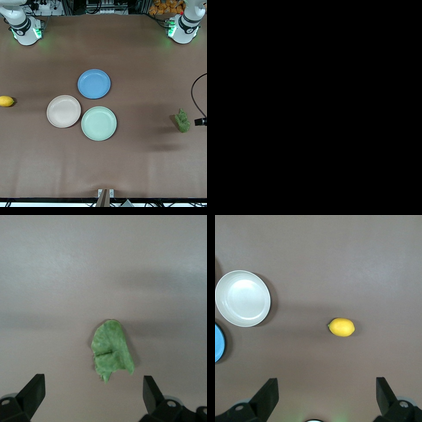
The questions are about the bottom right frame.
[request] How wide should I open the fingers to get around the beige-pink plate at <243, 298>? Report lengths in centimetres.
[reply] 19.8cm or so.
